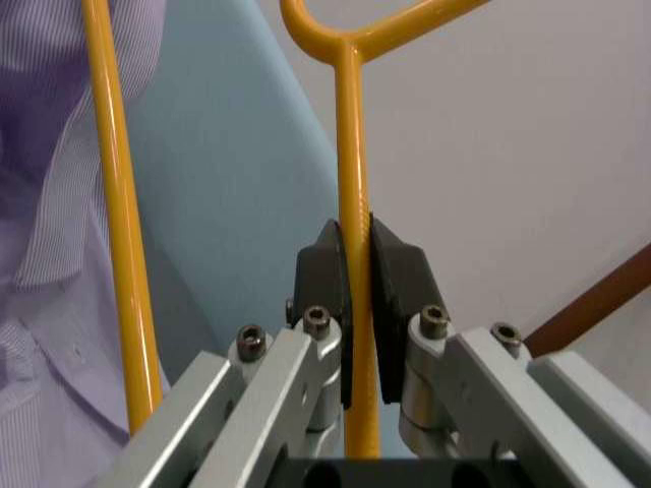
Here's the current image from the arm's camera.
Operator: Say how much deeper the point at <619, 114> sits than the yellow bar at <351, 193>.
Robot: 54.9 centimetres
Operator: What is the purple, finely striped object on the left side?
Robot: It looks like a piece of clothing, probably a shirt.
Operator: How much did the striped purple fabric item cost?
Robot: The photo doesn't show a price, so I can't tell how much it cost.
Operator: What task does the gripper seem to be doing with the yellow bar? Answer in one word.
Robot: Grasping
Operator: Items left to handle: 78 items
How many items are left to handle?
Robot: There are 78 items left to handle.
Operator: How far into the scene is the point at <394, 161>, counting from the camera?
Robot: 70.2 centimetres
